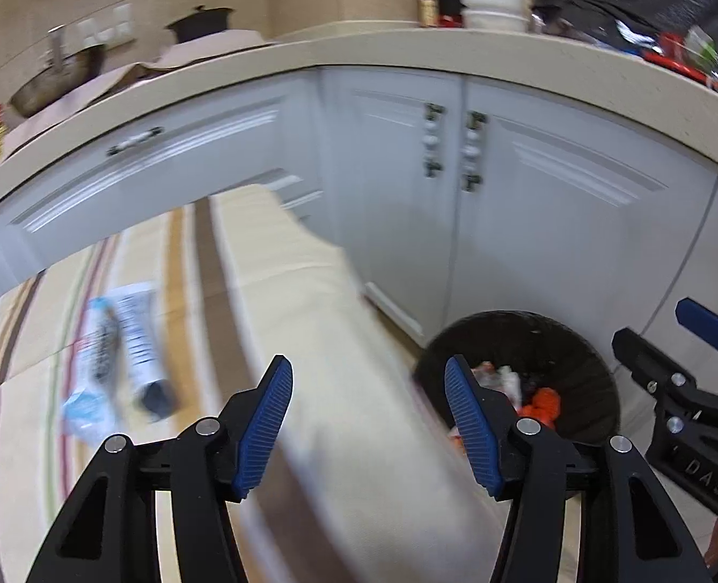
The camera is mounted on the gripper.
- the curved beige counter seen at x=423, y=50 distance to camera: 0.351 m
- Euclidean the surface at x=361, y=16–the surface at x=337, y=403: 0.870 m
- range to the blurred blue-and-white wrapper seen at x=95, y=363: 0.159 m
